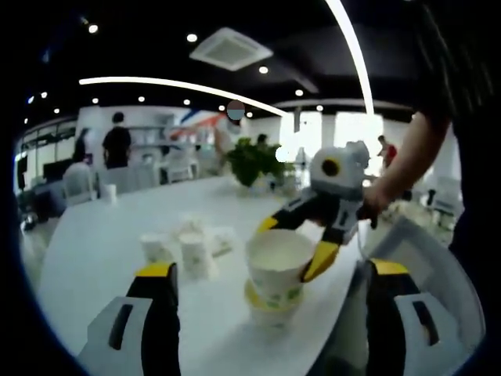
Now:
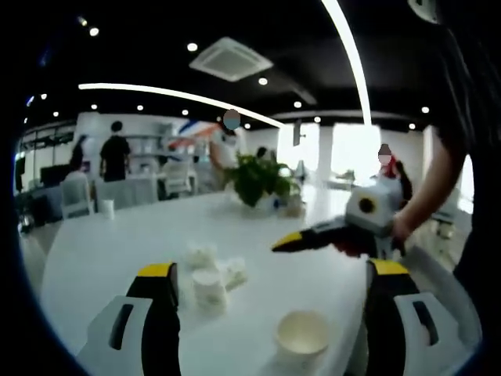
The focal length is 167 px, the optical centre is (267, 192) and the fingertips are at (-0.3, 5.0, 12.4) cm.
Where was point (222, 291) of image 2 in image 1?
[206, 252]
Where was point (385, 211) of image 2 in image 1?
[350, 172]
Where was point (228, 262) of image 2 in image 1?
[217, 229]
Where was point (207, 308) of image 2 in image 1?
[192, 269]
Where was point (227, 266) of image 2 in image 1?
[216, 235]
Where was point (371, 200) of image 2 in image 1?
[334, 161]
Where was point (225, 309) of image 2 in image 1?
[208, 270]
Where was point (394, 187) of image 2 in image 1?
[360, 146]
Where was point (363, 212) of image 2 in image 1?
[327, 176]
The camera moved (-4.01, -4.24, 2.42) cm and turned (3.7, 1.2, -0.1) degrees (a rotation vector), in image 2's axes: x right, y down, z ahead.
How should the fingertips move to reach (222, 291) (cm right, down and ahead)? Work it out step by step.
In image 1: (206, 252)
Lens distortion: too large to triangulate
Depth by eye ≈ 25.1 cm
Right of the camera ≈ -7.9 cm
Down from the camera ≈ 17.4 cm
Offset = (right, down, depth) - fingertips = (-7.9, 17.4, 25.1) - (-0.3, 5.0, 12.4) = (-7.6, 12.4, 12.7) cm
If I closed now, would that point be between the fingertips? no
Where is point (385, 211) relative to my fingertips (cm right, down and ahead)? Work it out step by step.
In image 1: (350, 172)
Lens distortion: too large to triangulate
Depth by eye ≈ 18.4 cm
Right of the camera ≈ 15.9 cm
Down from the camera ≈ 2.6 cm
Offset = (right, down, depth) - fingertips = (15.9, 2.6, 18.4) - (-0.3, 5.0, 12.4) = (16.2, -2.4, 6.0) cm
If I closed now, would that point be between the fingertips? no
